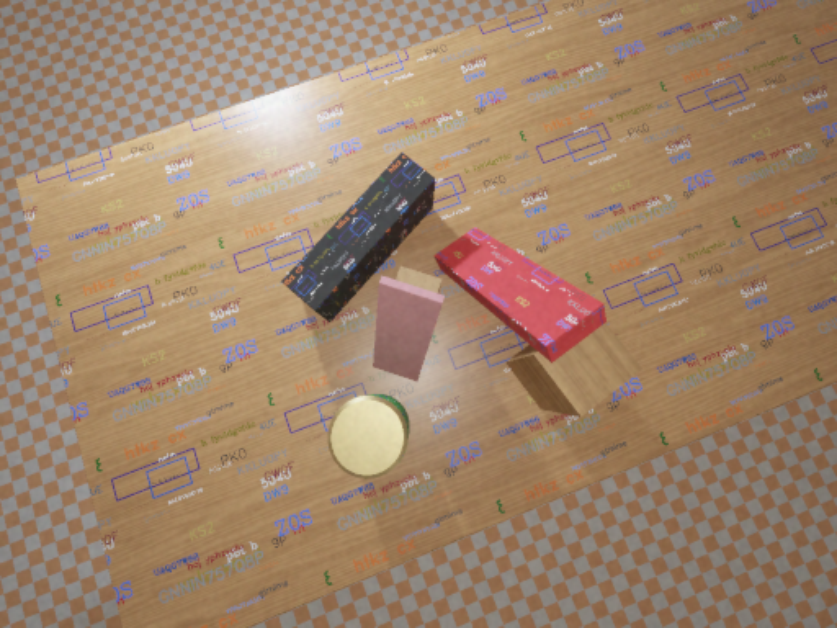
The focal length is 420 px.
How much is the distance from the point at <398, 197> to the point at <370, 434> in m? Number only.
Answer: 0.248
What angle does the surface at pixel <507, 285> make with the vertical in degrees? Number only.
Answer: 48
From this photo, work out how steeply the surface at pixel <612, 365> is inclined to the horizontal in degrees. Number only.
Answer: 0
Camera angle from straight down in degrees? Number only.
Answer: 10
